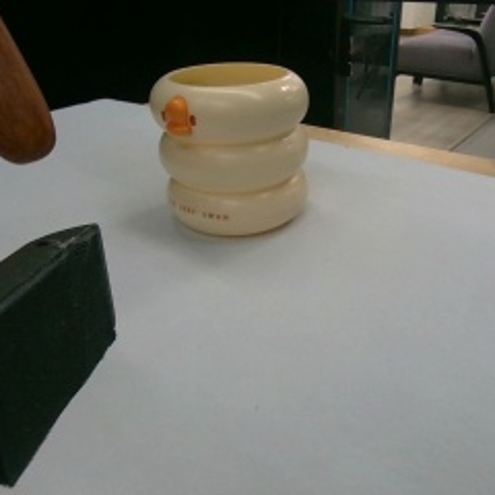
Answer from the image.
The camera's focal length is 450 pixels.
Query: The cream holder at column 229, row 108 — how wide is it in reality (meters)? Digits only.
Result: 0.096
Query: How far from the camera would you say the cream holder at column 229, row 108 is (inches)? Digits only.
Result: 10.2
